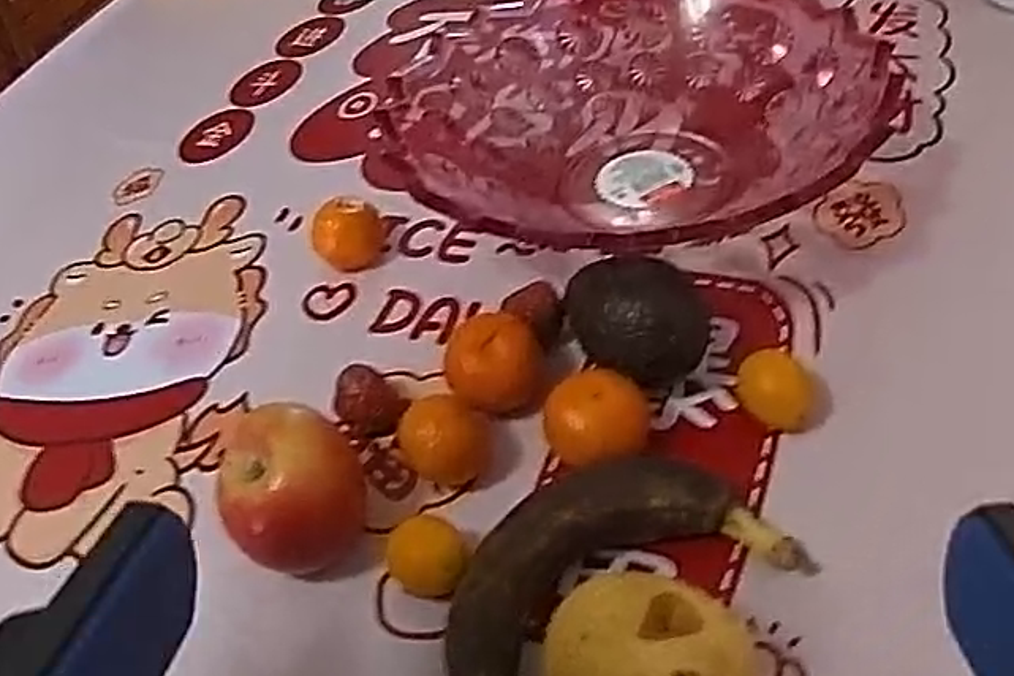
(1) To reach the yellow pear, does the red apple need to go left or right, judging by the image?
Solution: right
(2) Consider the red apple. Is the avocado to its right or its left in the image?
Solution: right
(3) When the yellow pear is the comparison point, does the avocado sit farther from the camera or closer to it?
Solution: farther
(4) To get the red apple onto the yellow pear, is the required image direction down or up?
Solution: down
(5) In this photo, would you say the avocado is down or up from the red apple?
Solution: up
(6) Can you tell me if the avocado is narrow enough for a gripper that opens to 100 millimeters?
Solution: Yes.
